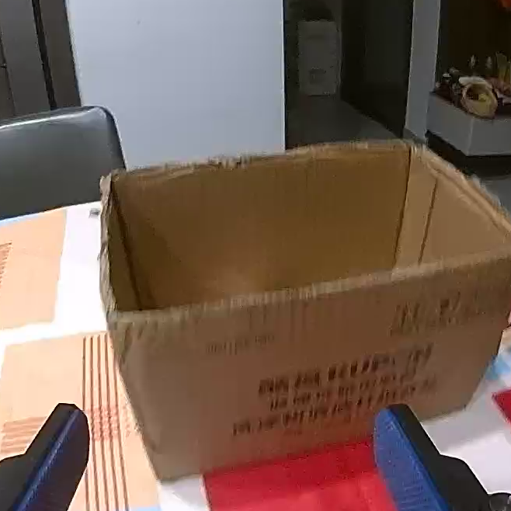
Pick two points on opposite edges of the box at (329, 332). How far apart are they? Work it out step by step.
Real span ~ 20.1 cm
Endpoints: (293, 149), (350, 438)
Apparent span = sqrt((350 - 293)**2 + (438 - 149)**2) = 295 px
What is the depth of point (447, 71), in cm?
215.7
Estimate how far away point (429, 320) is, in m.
0.238
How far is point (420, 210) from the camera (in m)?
0.347
